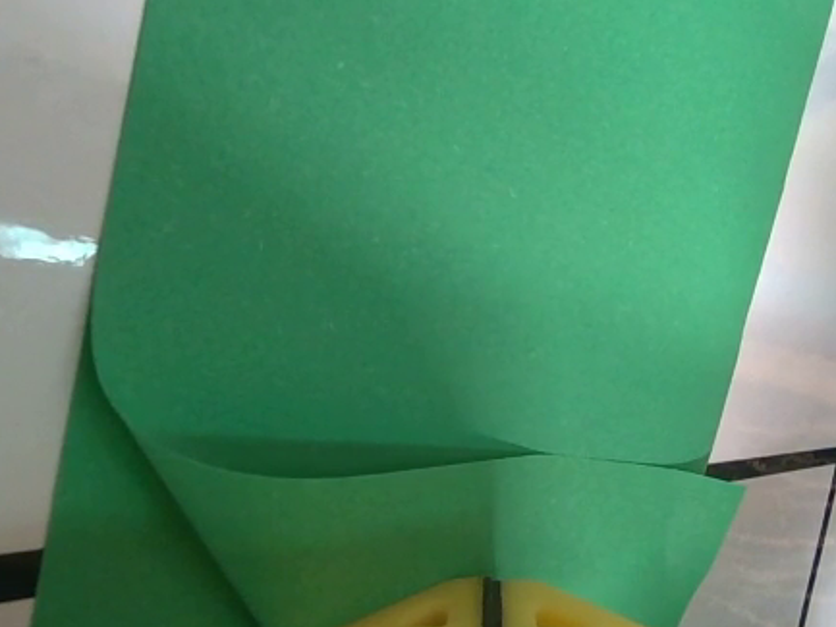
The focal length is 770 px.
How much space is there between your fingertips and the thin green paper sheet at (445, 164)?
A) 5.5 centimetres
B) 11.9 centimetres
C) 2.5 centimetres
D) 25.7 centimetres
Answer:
A
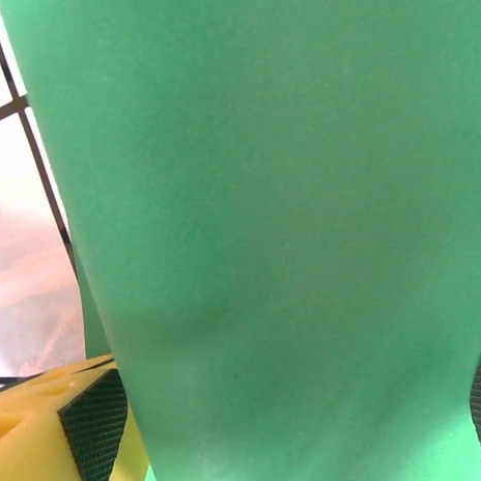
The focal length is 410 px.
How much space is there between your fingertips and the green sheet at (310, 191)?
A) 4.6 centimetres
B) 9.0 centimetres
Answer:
A
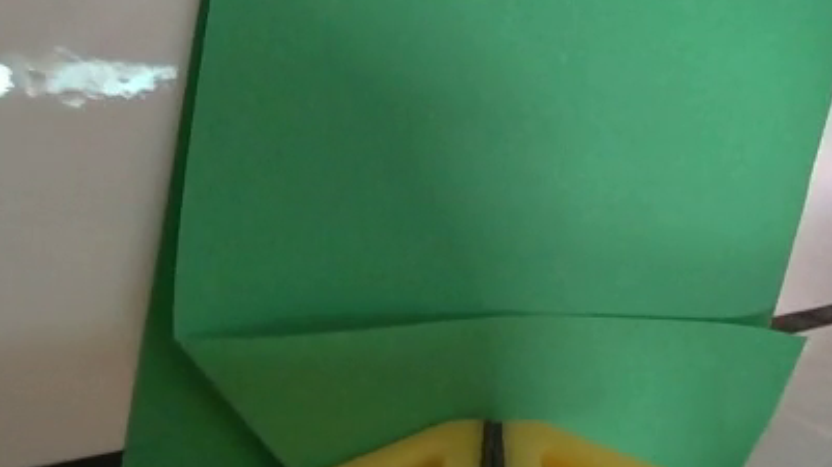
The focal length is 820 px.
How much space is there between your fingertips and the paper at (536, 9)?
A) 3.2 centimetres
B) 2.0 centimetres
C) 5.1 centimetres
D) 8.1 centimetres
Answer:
C
